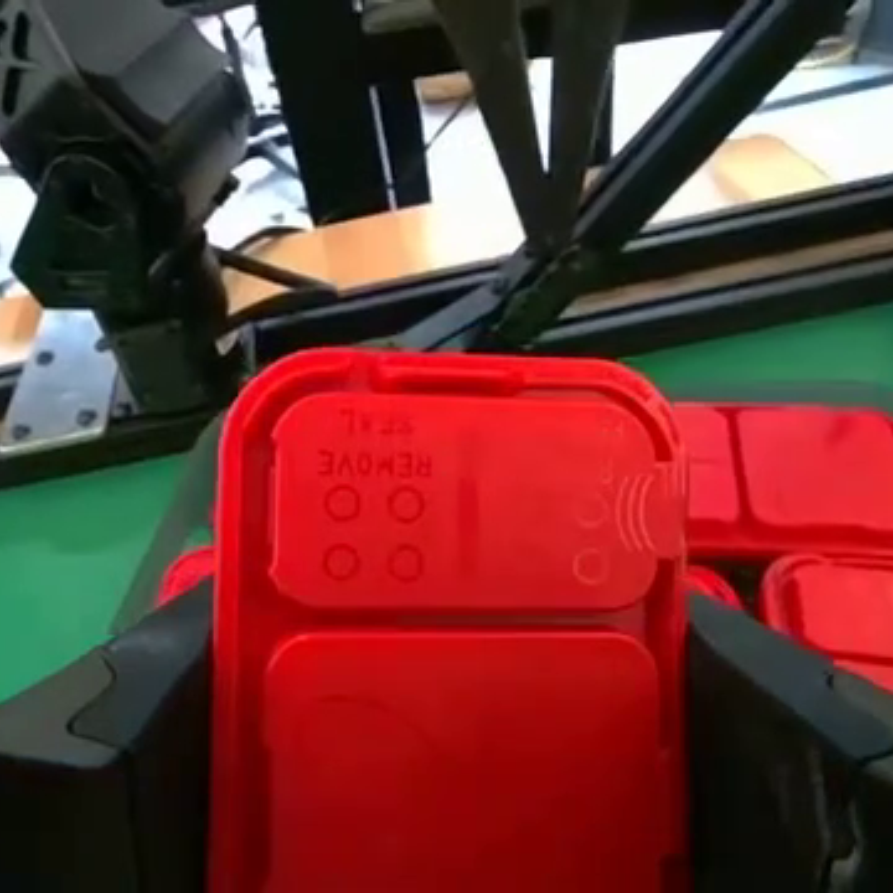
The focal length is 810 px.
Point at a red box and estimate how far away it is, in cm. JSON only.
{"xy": [807, 472], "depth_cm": 17.5}
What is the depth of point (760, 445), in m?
0.182
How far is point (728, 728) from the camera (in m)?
0.077
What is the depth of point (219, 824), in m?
0.072
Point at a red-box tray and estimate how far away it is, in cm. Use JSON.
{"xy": [447, 596], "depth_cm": 7.5}
